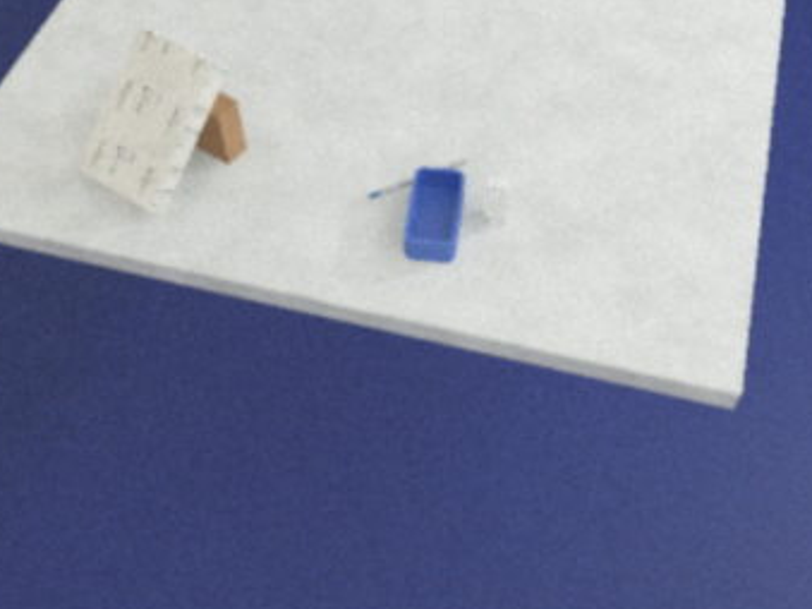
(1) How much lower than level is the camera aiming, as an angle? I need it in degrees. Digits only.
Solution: 55
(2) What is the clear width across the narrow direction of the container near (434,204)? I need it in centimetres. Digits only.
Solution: 4.6
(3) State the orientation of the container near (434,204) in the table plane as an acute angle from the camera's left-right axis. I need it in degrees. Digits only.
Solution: 82
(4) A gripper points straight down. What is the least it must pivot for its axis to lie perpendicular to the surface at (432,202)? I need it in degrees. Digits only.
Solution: 1
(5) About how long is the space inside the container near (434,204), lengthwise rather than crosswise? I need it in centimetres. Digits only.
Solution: 9.5
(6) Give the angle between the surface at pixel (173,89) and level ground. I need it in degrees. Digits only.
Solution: 39
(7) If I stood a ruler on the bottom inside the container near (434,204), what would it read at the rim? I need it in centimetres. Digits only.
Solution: 2.7
